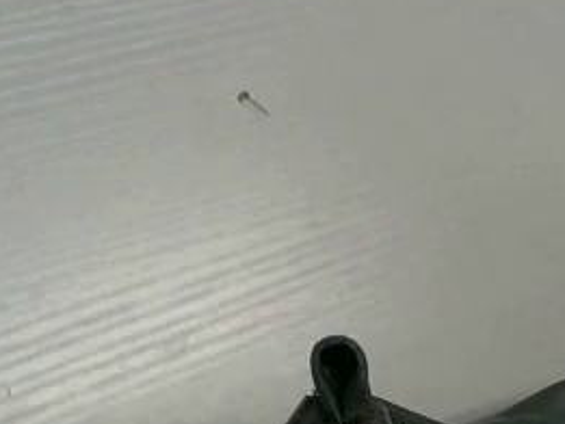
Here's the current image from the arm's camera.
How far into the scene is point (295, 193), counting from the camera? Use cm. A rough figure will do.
26 centimeters
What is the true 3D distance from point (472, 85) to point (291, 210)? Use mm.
75 millimeters
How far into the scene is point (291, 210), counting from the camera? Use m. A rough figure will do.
0.25 meters
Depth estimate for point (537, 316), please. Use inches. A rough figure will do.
10 inches
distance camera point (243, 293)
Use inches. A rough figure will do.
10 inches
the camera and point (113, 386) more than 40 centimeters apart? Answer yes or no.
No
